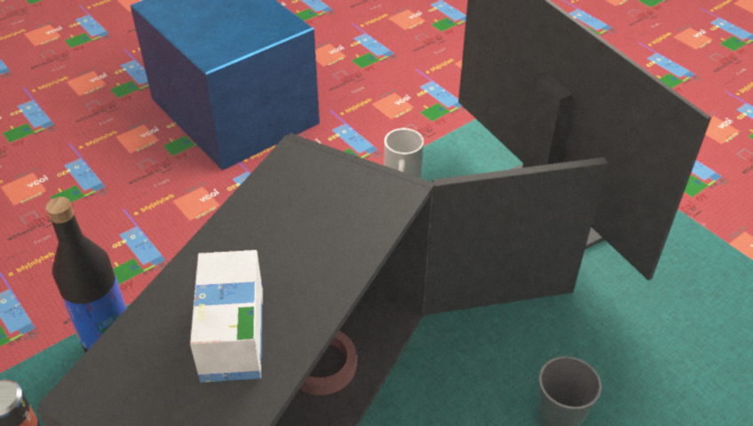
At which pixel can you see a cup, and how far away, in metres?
(566,390), 1.175 metres

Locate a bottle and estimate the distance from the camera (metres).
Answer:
(83, 276), 1.104 metres

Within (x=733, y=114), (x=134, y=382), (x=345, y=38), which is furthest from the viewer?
(x=345, y=38)

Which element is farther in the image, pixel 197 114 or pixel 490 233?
pixel 197 114

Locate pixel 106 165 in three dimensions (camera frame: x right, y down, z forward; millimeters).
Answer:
(-838, -147, 2589)

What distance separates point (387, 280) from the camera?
50.39 inches

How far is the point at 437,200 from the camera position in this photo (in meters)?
1.127

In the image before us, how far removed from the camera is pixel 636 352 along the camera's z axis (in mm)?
1261

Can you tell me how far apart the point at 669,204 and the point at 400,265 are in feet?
1.276

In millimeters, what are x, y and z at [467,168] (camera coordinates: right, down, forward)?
(169, -83, 1550)

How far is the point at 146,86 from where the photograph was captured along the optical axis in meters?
2.873

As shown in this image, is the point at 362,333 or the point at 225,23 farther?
the point at 225,23

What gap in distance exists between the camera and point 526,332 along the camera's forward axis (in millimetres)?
1287

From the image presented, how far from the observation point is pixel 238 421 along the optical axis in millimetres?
860

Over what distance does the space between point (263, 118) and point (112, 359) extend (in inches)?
66.93

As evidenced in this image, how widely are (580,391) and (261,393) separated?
1.621 ft

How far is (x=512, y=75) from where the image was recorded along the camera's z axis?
1.376 m

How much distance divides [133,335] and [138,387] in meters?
0.071

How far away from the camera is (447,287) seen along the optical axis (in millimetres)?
1266
